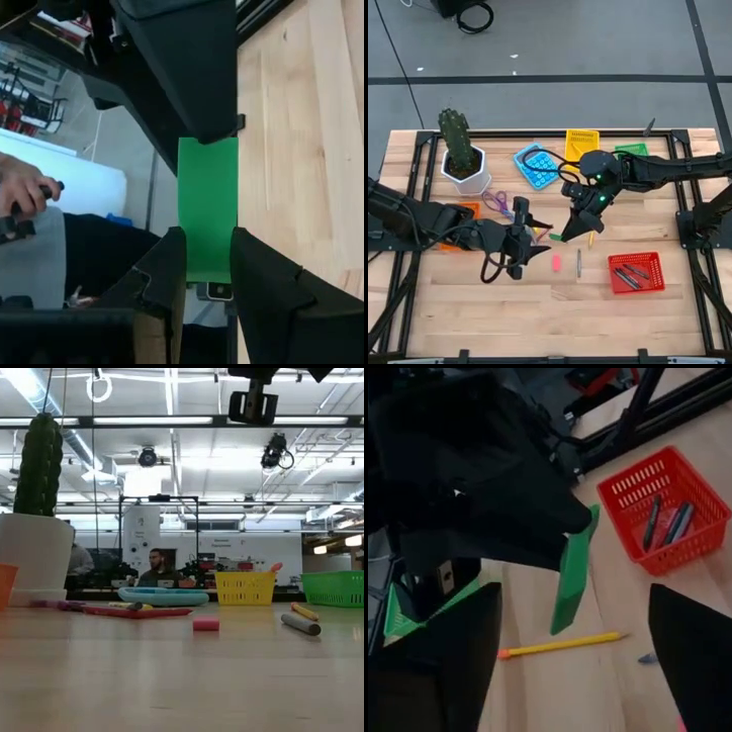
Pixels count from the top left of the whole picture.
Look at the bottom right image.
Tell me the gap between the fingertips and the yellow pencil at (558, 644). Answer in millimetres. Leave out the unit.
323
